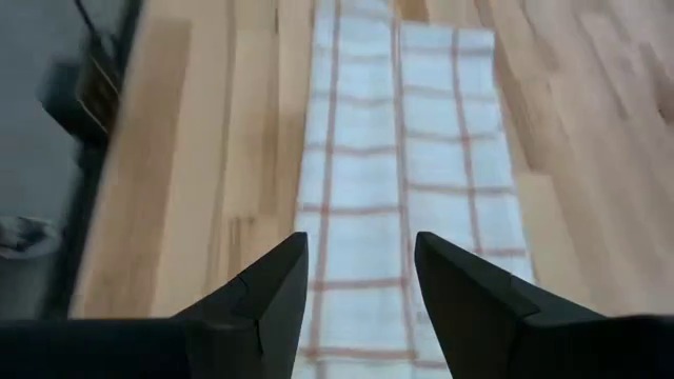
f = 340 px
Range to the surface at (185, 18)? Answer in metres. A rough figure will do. Maybe 0.35 metres.
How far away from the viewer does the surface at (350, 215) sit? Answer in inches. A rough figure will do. 11 inches or so.
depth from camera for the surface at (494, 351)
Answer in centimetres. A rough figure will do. Its depth is about 7 centimetres.
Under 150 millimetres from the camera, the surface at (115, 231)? No
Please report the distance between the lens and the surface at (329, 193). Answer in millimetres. Close to 294 millimetres.
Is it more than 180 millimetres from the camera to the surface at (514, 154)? Yes
